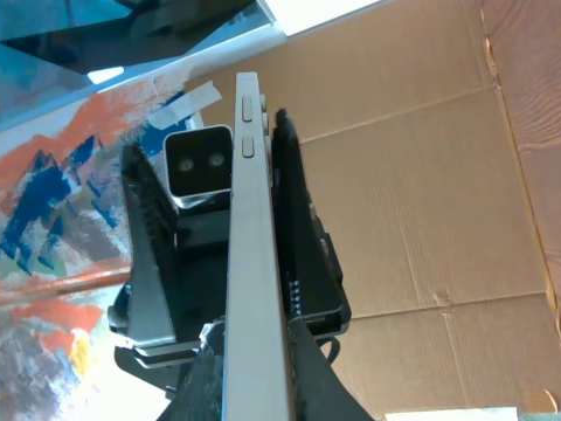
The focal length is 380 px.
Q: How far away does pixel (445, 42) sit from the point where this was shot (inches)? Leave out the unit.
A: 28.3
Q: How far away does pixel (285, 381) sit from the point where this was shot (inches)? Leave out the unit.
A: 2.5
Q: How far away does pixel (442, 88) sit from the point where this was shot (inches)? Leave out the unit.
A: 28.6
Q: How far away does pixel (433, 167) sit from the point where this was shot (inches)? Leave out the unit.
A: 29.1
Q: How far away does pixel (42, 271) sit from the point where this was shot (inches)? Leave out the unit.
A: 36.2
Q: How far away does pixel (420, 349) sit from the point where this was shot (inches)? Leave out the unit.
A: 30.2
